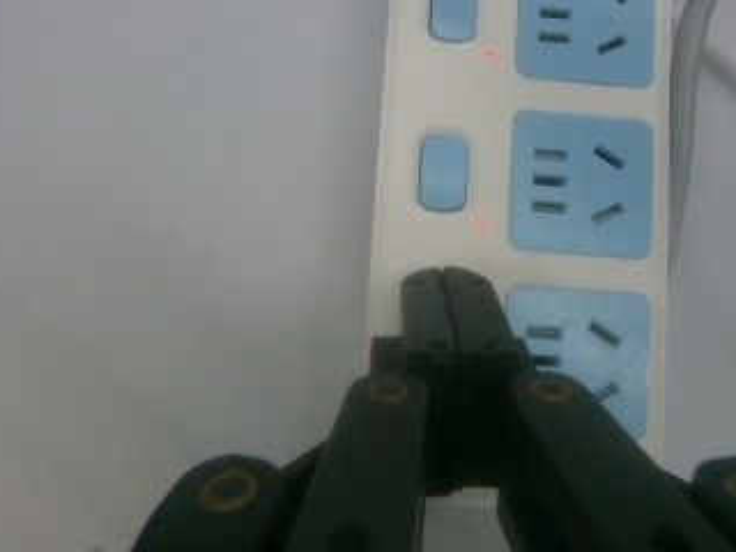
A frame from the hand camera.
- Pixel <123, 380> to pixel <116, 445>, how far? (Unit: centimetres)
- approx. 1.8 cm
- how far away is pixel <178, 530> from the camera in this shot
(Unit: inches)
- approx. 2.1 in
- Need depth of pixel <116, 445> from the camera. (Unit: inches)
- approx. 5.6 in
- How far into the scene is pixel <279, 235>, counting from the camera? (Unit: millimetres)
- approx. 146 mm
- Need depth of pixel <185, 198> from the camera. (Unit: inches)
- approx. 5.8 in
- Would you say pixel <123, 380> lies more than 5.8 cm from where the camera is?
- yes
